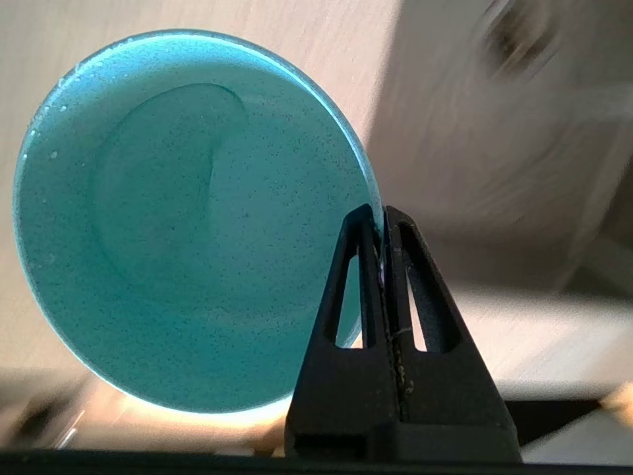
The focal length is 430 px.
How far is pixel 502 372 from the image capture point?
16.97 inches

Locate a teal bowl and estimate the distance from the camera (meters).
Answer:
[191, 218], 0.175 meters

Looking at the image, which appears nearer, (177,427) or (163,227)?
(163,227)

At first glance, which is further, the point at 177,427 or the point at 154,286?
the point at 177,427

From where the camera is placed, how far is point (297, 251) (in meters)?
0.179

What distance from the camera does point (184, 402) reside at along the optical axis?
0.498 feet

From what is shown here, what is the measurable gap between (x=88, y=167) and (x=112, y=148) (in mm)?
11

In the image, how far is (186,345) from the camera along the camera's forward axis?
17.0 cm

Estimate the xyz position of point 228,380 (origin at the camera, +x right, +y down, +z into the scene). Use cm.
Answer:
(-3.3, 5.4, 16.1)

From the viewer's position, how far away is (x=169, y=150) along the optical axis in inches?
6.49

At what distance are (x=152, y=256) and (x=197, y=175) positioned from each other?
0.039 meters

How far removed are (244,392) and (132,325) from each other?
5.1 centimetres

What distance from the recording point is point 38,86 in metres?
0.278

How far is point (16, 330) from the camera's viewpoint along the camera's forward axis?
0.327 m

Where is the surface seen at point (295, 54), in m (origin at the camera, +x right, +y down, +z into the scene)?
(-0.015, -0.132, 0.308)

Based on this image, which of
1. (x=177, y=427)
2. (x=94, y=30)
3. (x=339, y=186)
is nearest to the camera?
(x=339, y=186)

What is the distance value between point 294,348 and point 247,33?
229mm

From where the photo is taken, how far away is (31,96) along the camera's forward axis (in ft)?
0.916
